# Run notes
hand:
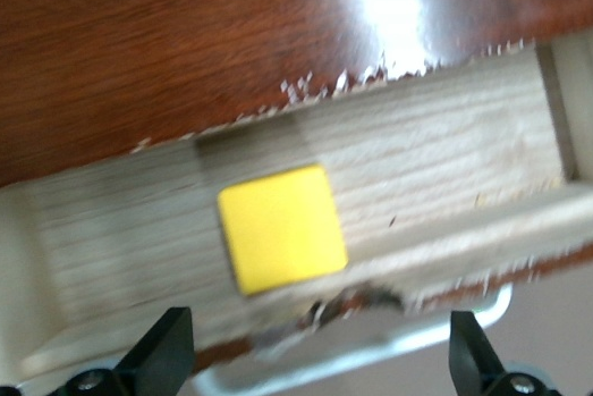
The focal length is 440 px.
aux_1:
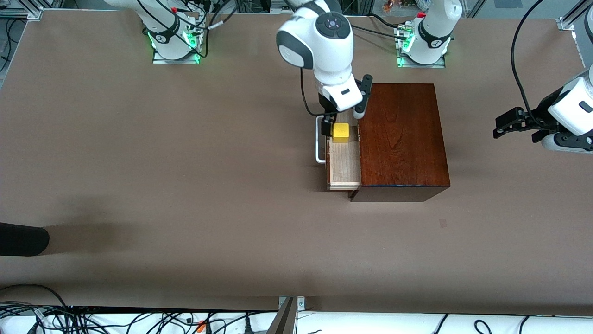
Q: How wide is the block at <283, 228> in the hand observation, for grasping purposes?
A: Approximately 5.3 cm
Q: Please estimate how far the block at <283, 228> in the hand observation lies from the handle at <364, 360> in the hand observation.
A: Approximately 8.7 cm
